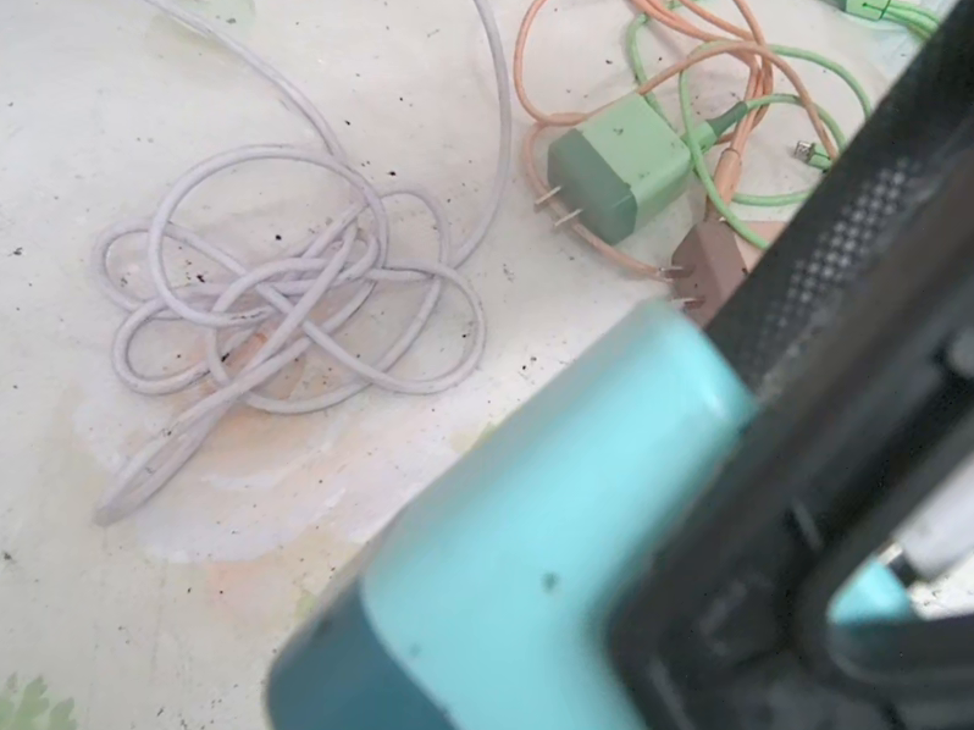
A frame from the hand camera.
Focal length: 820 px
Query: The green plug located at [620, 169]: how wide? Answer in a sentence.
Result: Measured across, the green plug located at [620, 169] comes to 5.1cm.
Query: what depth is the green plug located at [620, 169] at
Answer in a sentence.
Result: The camera sees the green plug located at [620, 169] at a depth of 31.5cm.
